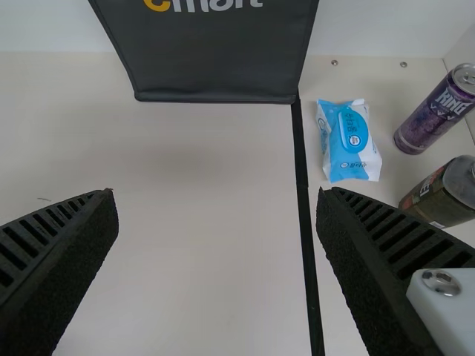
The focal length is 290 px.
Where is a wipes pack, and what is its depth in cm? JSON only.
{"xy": [352, 156], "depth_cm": 43.9}
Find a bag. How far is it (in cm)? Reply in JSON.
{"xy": [203, 51], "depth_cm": 44.1}
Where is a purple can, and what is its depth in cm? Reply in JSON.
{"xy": [450, 100], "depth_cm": 38.0}
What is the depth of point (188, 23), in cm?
39.5
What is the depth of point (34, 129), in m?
0.512
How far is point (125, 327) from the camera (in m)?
0.385
